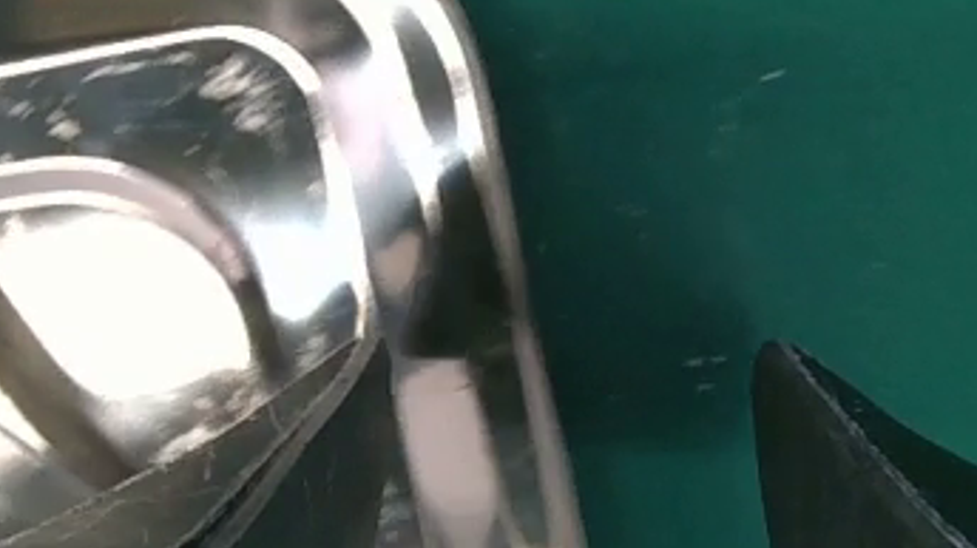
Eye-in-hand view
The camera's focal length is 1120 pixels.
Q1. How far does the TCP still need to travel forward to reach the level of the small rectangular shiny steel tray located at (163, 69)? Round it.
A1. About 1 in.

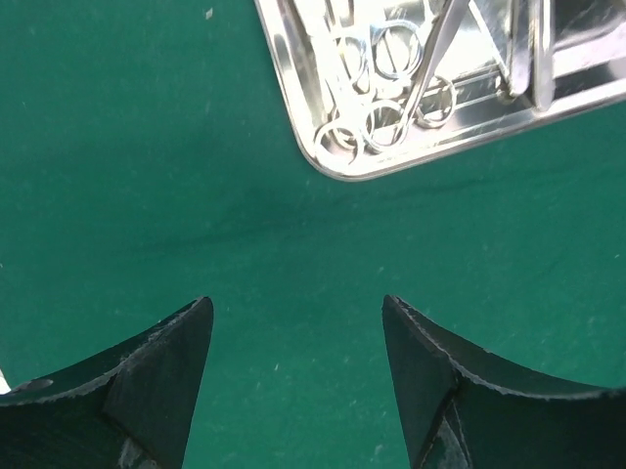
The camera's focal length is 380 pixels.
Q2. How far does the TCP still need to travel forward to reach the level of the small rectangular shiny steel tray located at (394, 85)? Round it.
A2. About 5 in.

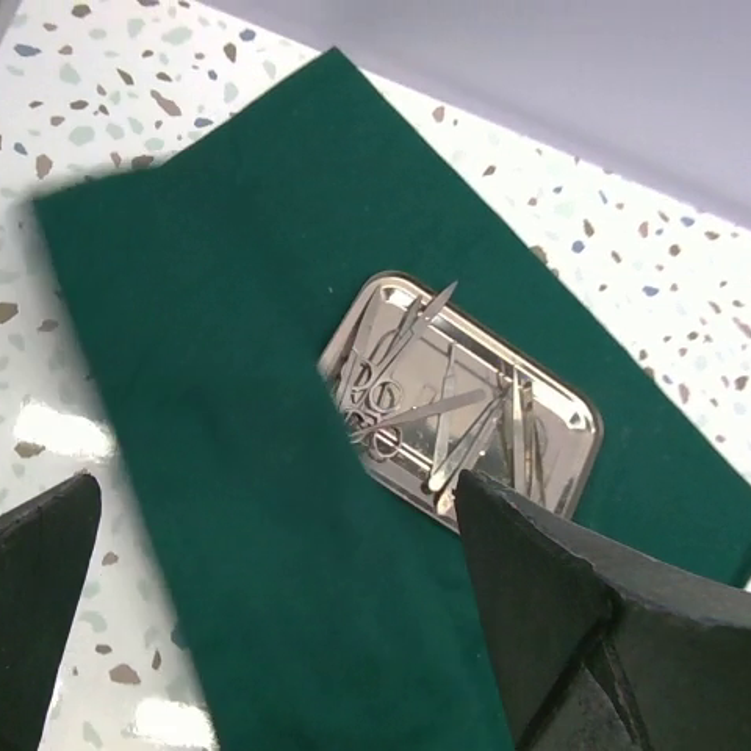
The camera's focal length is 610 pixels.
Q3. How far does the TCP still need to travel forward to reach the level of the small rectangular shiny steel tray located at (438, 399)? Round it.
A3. About 10 in.

